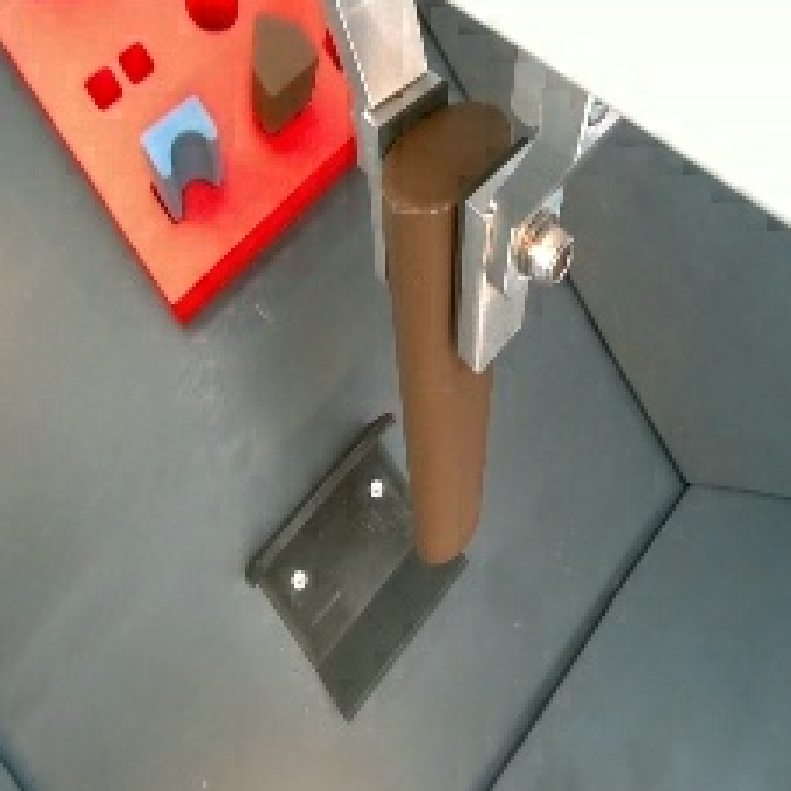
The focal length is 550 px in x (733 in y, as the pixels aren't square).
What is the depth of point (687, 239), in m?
0.446
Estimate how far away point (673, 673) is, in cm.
41.7
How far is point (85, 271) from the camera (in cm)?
38.4
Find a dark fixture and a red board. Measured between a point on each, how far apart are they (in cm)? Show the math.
Dark fixture: at (348, 568), depth ≈ 41.0 cm
Red board: at (124, 169), depth ≈ 35.1 cm
Offset in the image plane ≈ 24.9 cm
Depth offset = 41.0 - 35.1 = 5.9 cm
Distance = √(offset in the image plane² + depth offset²) = √(24.9² + 5.9²) = 25.6 cm
